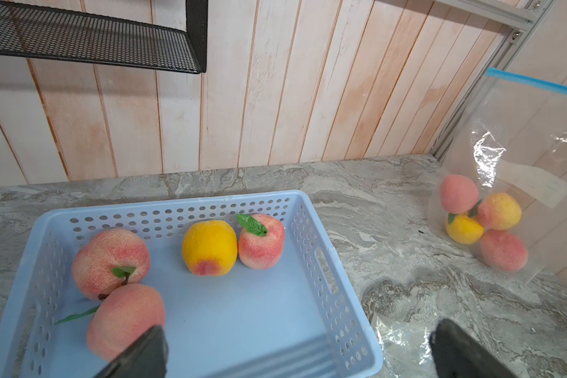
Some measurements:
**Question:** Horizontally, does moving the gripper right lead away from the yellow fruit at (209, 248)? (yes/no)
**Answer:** yes

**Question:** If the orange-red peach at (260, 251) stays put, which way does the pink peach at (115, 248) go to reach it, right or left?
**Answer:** right

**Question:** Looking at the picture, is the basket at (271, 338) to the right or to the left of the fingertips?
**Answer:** left

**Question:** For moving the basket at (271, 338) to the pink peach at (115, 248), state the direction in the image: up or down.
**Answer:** up

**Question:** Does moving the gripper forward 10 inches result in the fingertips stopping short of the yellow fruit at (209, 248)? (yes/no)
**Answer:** no

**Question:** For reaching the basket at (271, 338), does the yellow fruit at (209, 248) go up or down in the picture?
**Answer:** down

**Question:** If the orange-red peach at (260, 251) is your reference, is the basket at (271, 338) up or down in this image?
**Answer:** down

